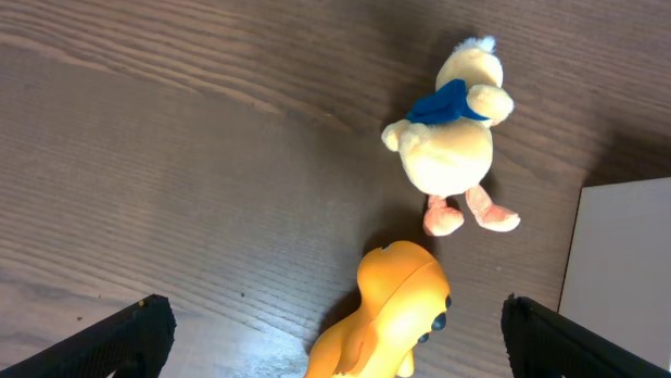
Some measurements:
Input: How far from the camera would you say point column 366, row 322 is? Answer in centimeters. Round it.
Output: 23
Input: How far from the camera would you say point column 159, row 218 is? Answer in centimeters. Round it.
Output: 30
Input: How far from the camera would you say point column 510, row 65 is? Answer in centimeters. Round it.
Output: 31
Input: How far from the camera would you say point column 409, row 55 is? Answer in centimeters. Round it.
Output: 31
Input: How far from the camera would you say point column 91, row 282 is? Answer in centimeters. Round it.
Output: 29
Input: How far from the camera would you say point column 415, row 297 is? Answer in centimeters. Round it.
Output: 23
Input: What is the distance between point column 415, row 297 and point column 159, row 218, measured point to point? Answer in centimeters. Round it.
Output: 22
